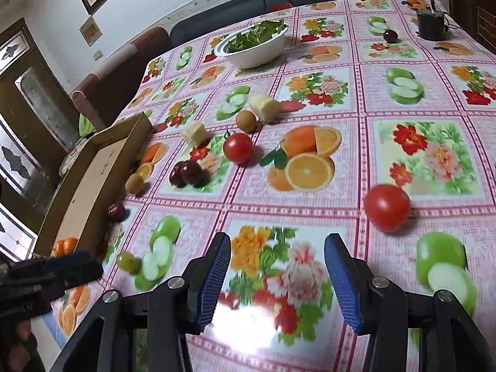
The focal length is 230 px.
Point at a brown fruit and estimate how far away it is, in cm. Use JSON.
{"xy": [246, 119], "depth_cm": 27.0}
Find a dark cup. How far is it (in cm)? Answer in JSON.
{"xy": [432, 22], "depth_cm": 27.9}
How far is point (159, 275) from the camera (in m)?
0.19
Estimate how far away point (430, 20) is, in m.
0.28
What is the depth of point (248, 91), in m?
0.35
